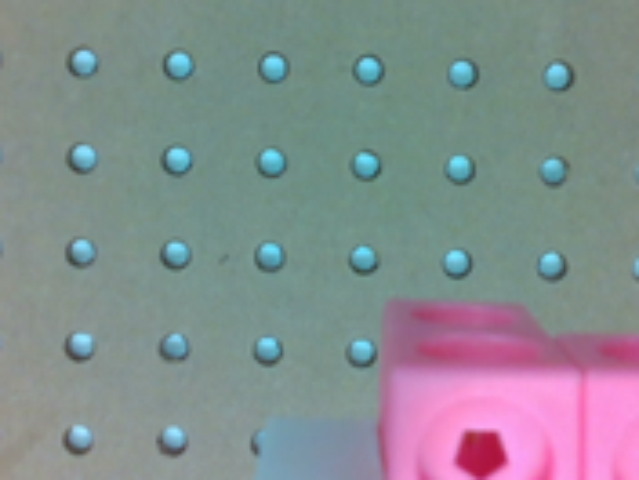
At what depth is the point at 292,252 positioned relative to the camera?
0.974 ft

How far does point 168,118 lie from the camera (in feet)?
0.96

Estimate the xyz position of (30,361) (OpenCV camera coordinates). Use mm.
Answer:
(-77, 32, 303)

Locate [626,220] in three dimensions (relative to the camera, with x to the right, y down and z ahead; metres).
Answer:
(0.081, -0.005, 0.293)

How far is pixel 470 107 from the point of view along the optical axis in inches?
11.42

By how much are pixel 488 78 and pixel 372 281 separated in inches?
2.44

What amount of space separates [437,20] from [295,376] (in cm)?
10.2

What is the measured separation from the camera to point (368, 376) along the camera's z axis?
30.1cm

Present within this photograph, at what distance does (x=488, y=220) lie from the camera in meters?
0.29

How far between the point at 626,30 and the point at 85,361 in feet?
0.55

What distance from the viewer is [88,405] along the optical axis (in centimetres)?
30.4

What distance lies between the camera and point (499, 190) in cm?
29.3

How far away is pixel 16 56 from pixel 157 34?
37 millimetres

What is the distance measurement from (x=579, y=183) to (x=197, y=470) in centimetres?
12.7

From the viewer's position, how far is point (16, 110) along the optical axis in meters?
0.29

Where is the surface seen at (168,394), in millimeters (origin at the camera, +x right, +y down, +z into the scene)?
(-40, 41, 303)

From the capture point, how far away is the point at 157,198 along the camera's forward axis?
296 mm

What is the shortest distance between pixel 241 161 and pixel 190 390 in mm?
63
